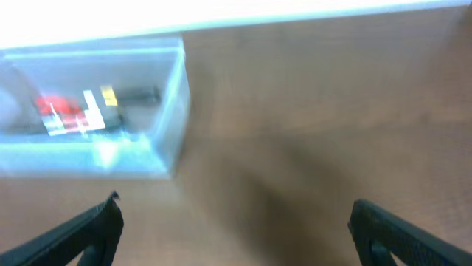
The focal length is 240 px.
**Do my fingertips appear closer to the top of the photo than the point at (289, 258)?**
yes

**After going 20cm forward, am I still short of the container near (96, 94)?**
yes

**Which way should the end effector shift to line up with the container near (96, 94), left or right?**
left

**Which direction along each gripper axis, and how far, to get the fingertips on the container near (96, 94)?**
left by 26.0cm, then down by 5.1cm, then forward by 35.9cm

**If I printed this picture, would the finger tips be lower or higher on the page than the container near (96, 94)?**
lower

